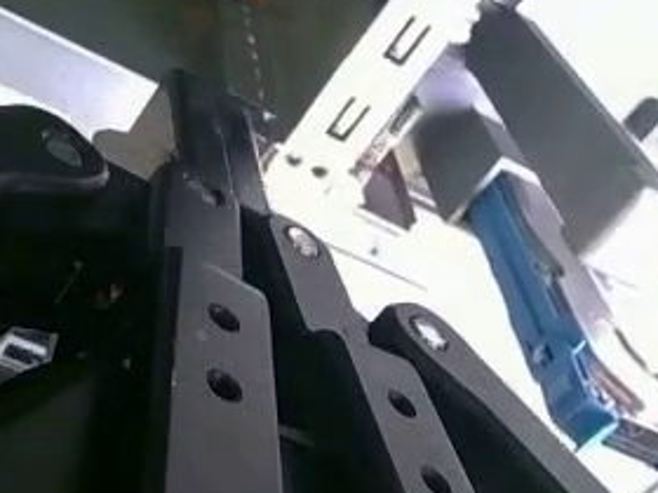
(1) How much larger is the depth of the point at <621, 367> than that of the point at <318, 97>? Round it.
Solution: ~5 inches
(2) How much larger is the depth of the point at <635, 59> than that of the point at <245, 78>? Round it.
Solution: ~6 inches
(3) How much larger is the depth of the point at <593, 343> than that of the point at <487, 390>? Round it.
Solution: ~8 inches
(4) How far is the point at <635, 59> away from the point at <245, 78>? Round it.
Solution: ~9 inches
(5) Quick one: depth of the point at <428, 36>? Round it.
Solution: ~8 inches
(6) If you stretched a string from the point at <487, 390> straight to the point at <318, 97>, how long would it be? Round it.
Solution: ~4 inches
(7) Tell me how far it is between the point at <593, 343> and the point at <428, 36>. Round it.
Solution: ~6 inches
